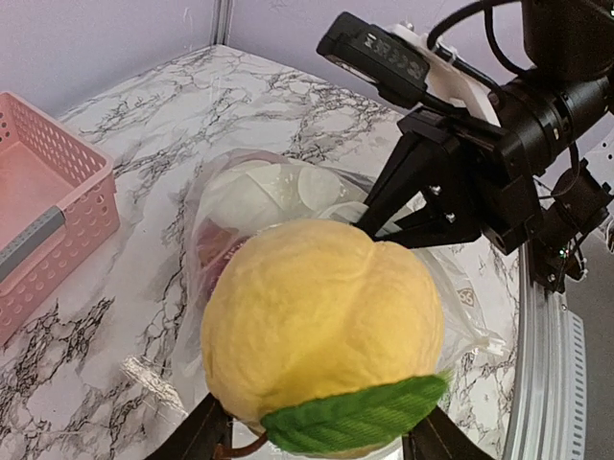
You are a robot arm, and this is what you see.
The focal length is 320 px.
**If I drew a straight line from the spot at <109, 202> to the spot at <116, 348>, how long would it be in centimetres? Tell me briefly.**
Between the spot at <109, 202> and the spot at <116, 348>, the distance is 12.9cm.

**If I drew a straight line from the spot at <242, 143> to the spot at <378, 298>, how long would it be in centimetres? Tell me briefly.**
Between the spot at <242, 143> and the spot at <378, 298>, the distance is 37.9cm.

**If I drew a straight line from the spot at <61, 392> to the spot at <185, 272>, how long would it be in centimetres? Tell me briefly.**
Between the spot at <61, 392> and the spot at <185, 272>, the distance is 15.5cm.

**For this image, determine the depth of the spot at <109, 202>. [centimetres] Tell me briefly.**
The spot at <109, 202> appears at a camera distance of 25.4cm.

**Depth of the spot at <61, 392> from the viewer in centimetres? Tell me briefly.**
Relative to the camera, the spot at <61, 392> sits at a depth of 18.0cm.

